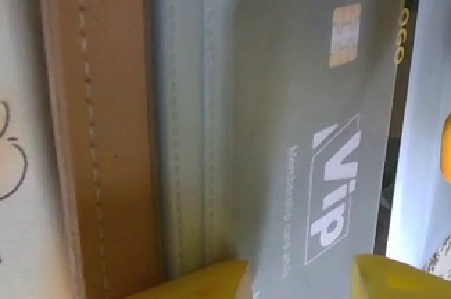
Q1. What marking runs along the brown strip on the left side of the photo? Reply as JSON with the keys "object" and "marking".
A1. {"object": "brown strip", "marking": "a line of pale stitching"}

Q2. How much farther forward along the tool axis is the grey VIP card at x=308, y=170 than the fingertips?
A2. about 1.7 cm

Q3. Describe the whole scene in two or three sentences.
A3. A grey card printed with "Vip" and fitted with a gold chip stands on end beside a pale grey-blue strip and a brown stitched strip. Two yellow gripper fingers reach in from the bottom edge. A pale surface with dark curved lines is at the far left, and part of an orange object shows at the right edge.

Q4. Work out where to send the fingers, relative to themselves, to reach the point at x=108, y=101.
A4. 2.5 cm to the left, 4.0 cm up and 0.8 cm back

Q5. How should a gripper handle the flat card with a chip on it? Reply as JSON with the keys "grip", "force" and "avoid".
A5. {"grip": "hold it by its edges or pinch its flat faces", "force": "gentle", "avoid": "bending it or scratching the chip"}

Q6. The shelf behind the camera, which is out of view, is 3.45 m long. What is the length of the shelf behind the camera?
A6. 3.45 m

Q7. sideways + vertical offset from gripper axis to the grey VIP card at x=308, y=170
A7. 0.1 cm to the right and 1.2 cm up

